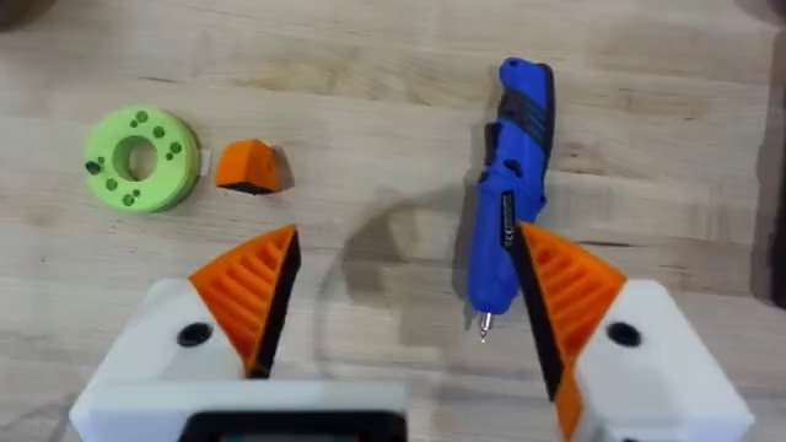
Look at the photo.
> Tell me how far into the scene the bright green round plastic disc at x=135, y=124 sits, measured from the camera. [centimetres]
Approximately 37 centimetres.
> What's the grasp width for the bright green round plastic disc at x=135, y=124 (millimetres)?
Approximately 91 millimetres.
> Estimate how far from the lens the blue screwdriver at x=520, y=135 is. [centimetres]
Approximately 35 centimetres.
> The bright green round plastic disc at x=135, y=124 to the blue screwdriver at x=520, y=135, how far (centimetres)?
Approximately 31 centimetres.
